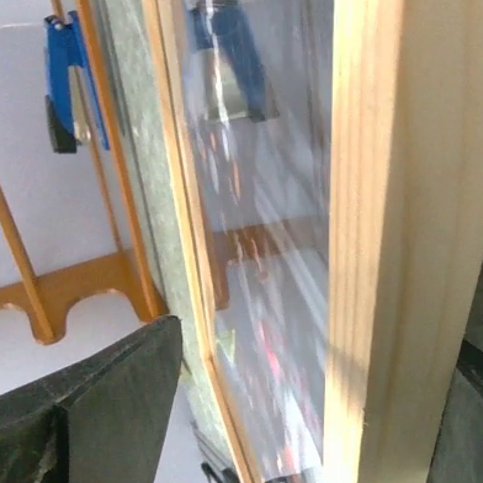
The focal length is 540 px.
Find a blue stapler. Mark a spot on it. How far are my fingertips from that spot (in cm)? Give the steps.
Where the fingertips would meet: pixel (298, 329), depth ≈ 14.9 cm
Blue stapler: pixel (64, 40), depth ≈ 54.0 cm
Forward = object depth - fingertip depth = 54.0 - 14.9 = 39.1 cm
Right of the fingertips ≈ -25.3 cm
Down from the fingertips ≈ -24.5 cm
Straight-line distance = √(forward² + right² + down²) = √(39.1² + (-25.3)² + (-24.5)²) = 52.6 cm
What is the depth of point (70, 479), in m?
0.084
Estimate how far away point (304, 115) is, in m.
0.222
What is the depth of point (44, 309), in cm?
75.9
